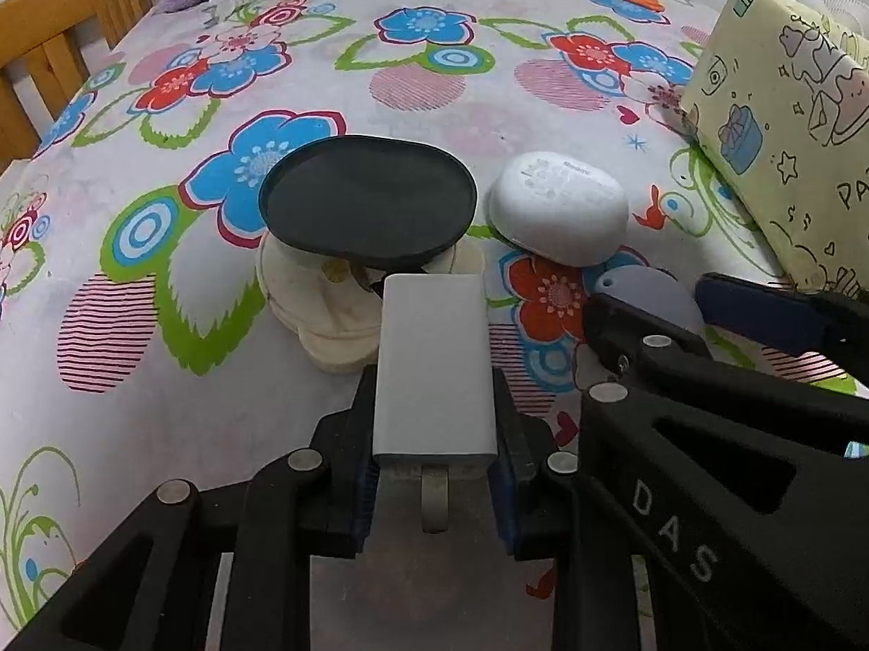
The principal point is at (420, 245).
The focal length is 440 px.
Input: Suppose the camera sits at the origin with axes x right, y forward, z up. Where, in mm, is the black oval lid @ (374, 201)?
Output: -18, 140, 21
